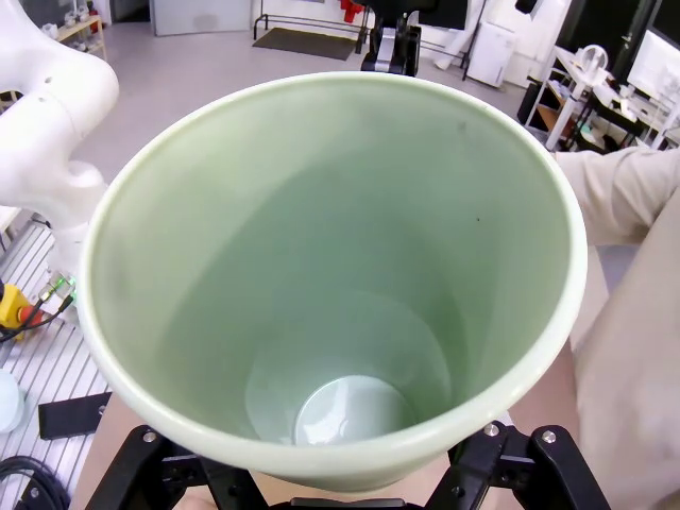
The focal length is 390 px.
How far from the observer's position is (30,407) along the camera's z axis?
454mm

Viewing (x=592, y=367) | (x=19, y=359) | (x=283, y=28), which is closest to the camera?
(x=592, y=367)

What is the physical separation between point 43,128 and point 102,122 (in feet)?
7.552

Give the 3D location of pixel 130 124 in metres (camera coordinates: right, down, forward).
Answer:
(-1.376, -0.890, 2.093)

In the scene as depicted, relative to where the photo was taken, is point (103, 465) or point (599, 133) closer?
point (103, 465)

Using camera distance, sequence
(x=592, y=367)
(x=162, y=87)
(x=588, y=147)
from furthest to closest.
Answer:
(x=162, y=87) > (x=588, y=147) > (x=592, y=367)

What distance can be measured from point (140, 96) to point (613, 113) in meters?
3.131

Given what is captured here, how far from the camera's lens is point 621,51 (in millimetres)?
2594

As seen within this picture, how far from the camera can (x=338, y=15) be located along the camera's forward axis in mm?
3177

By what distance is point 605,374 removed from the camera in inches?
15.70

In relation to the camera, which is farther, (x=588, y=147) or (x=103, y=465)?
(x=588, y=147)

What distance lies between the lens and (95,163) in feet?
6.061

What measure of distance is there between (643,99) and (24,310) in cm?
340.8

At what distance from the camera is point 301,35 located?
3.314 meters

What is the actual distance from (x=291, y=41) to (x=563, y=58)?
237.3 centimetres

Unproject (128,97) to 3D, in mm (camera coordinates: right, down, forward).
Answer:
(-1578, -1212, 2313)

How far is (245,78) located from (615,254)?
2810mm

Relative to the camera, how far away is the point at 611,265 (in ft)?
6.201

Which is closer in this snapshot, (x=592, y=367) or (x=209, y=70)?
(x=592, y=367)

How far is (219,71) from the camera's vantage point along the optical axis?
2.640m

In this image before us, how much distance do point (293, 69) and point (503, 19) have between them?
6.400 feet

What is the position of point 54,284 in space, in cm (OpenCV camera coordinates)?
(-50.1, 3.5, 53.2)

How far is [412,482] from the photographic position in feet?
1.163
